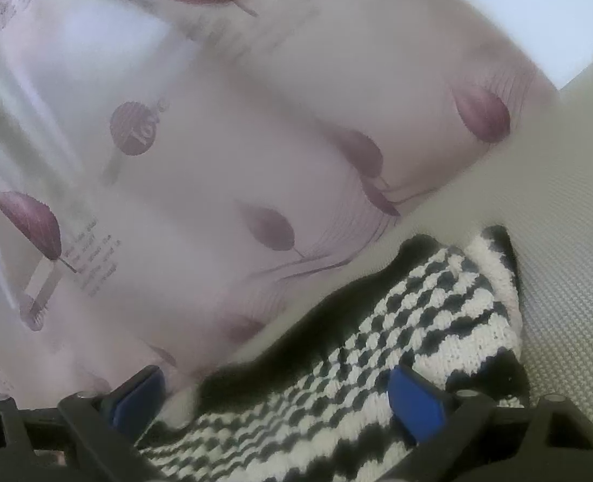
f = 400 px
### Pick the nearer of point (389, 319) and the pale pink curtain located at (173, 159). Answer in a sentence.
Point (389, 319) sits closer.

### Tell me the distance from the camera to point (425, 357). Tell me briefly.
About 161 millimetres.

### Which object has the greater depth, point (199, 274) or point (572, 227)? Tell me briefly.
point (199, 274)

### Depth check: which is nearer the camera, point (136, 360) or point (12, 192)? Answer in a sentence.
Point (12, 192) is in front.

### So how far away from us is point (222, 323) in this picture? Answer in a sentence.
I'd say 580 millimetres.

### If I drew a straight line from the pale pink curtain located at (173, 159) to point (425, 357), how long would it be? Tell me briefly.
Best guess: 445 millimetres.

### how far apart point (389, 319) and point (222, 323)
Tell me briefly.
Roughly 408 millimetres in a straight line.

